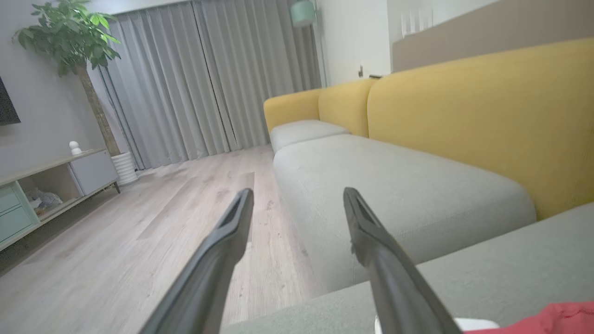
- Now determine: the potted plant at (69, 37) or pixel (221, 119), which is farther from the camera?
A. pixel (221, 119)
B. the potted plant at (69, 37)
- A.
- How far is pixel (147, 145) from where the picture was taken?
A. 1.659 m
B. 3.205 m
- B.
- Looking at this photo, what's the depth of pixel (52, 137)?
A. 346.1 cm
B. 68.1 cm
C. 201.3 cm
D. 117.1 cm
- C.
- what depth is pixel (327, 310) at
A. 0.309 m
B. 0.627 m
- A.
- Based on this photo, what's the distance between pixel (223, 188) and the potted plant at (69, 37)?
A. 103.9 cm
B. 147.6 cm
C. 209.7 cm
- C.
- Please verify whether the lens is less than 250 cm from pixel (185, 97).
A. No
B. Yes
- A.
